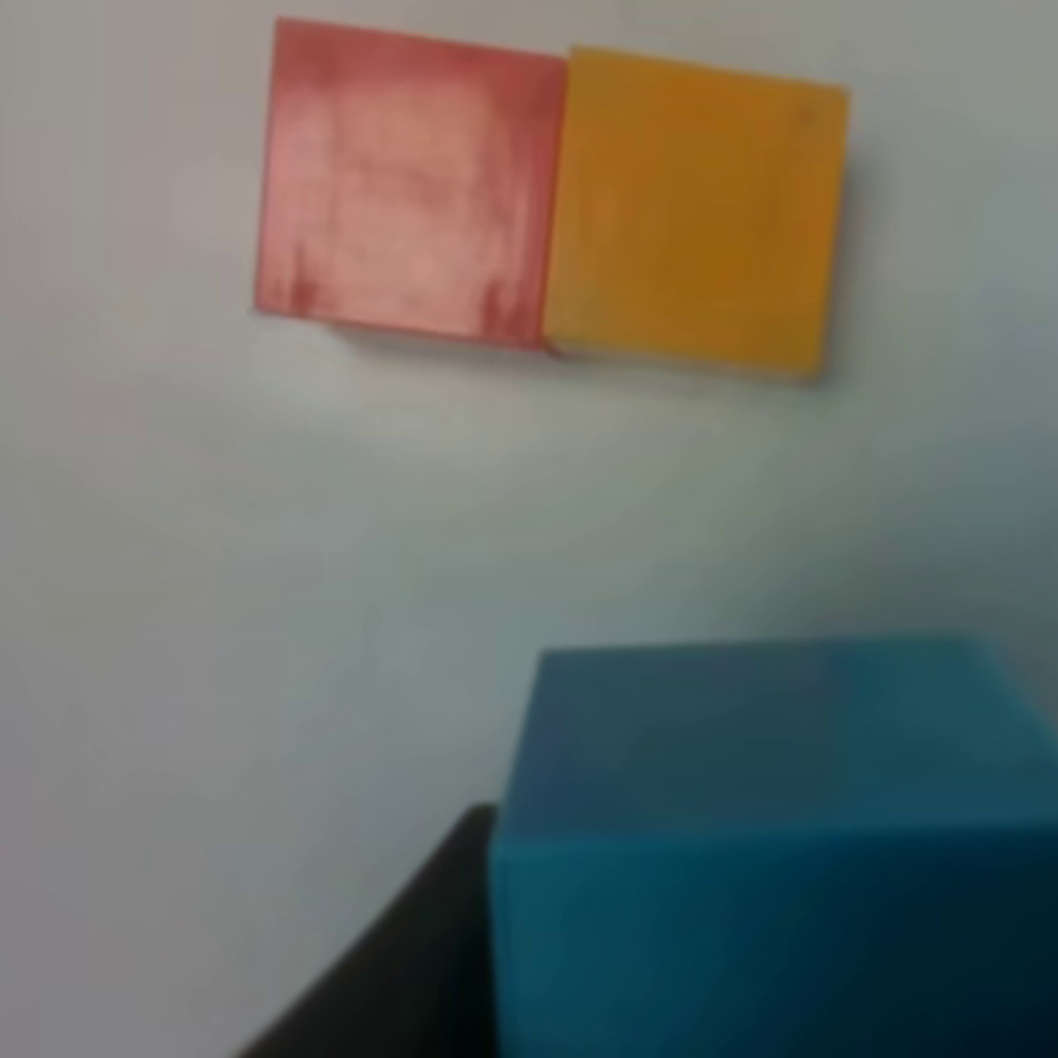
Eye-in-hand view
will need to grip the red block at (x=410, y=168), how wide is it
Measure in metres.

Roughly 0.040m

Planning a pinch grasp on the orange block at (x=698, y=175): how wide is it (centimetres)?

Roughly 4.1cm

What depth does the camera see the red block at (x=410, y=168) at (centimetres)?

Roughly 19.6cm

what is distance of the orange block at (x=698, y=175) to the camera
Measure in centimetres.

Roughly 19.7cm

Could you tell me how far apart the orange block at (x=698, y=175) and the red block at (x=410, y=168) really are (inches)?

Roughly 1.6in

